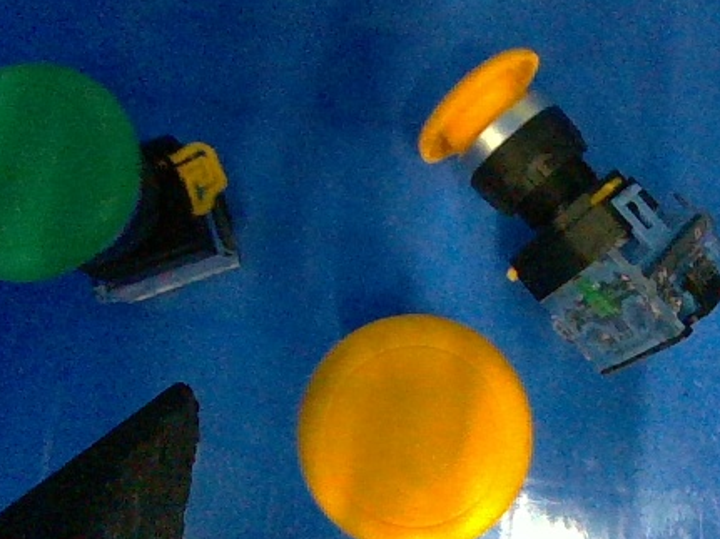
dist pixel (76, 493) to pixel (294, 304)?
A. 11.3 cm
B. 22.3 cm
A.
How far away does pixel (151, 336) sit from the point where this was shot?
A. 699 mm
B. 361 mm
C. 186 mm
C.
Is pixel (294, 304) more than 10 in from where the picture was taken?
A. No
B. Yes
A.
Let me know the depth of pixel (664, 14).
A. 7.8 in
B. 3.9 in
A.
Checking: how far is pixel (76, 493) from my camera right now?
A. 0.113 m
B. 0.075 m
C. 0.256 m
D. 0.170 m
B.
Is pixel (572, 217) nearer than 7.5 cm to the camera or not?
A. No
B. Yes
A.
